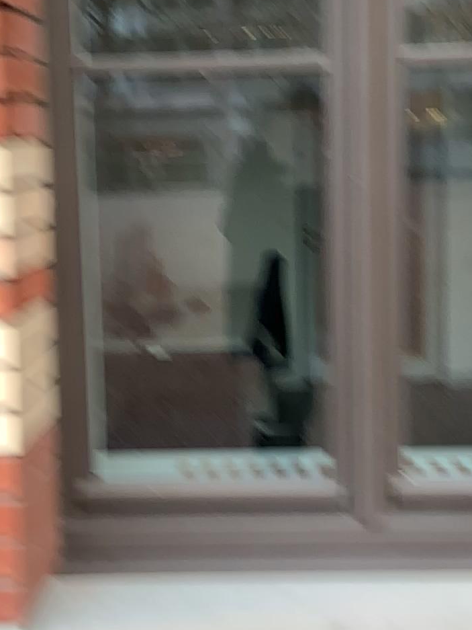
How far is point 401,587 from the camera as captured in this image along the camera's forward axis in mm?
1815

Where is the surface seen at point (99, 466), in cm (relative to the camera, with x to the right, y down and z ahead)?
(-25, 28, 199)

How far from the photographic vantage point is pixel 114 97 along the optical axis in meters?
1.88

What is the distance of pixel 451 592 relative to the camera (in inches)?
70.7

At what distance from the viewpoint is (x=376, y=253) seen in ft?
6.03

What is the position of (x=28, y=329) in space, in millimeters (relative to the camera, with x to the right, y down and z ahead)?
(-326, 22, 1699)

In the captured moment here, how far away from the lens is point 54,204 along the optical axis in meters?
1.69

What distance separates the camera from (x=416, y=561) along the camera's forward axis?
189cm

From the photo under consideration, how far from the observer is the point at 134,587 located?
1.87m

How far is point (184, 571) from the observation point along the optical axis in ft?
6.23

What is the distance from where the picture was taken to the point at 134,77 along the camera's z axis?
1867 millimetres

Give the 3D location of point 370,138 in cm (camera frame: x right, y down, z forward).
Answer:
(23, -30, 180)
